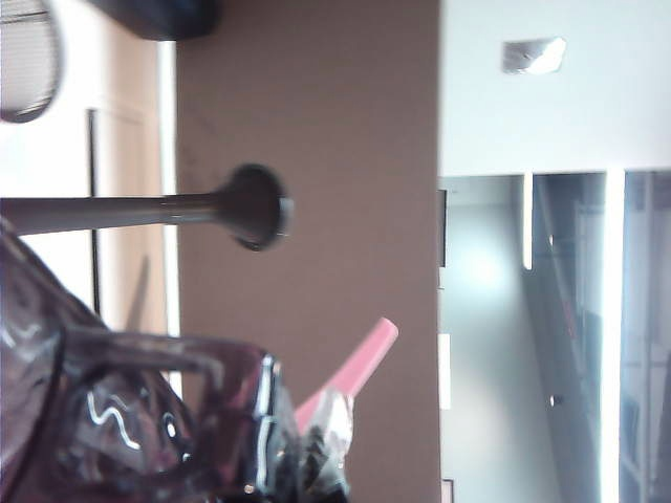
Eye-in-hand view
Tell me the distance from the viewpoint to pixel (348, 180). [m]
approximately 0.550 m
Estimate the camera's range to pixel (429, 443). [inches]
approximately 21.9 in
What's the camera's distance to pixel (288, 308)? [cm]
approximately 57.4 cm
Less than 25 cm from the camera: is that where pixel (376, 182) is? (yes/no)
no
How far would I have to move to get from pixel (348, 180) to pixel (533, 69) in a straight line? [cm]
approximately 187.6 cm
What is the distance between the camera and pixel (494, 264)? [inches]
approximately 178.7 in
